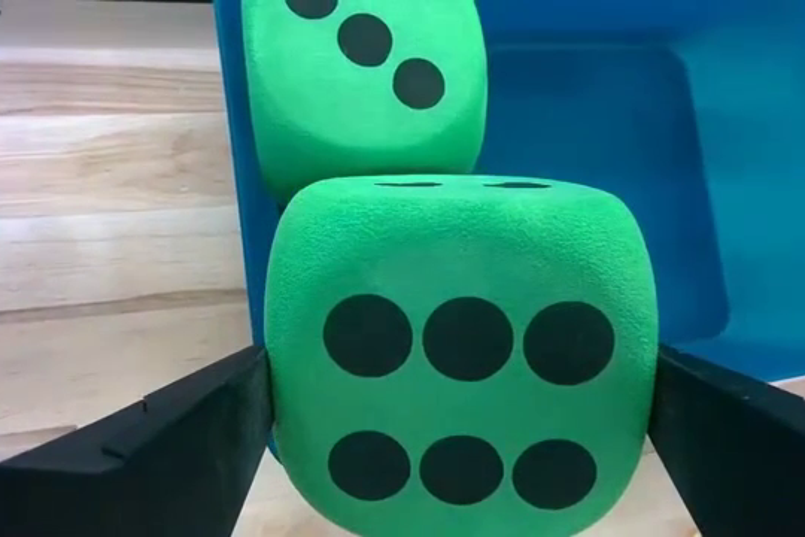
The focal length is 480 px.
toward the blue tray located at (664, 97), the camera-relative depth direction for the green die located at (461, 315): farther
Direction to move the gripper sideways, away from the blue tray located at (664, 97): left.
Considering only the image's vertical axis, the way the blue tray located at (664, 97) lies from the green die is up.
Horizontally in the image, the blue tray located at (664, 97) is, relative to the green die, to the right.
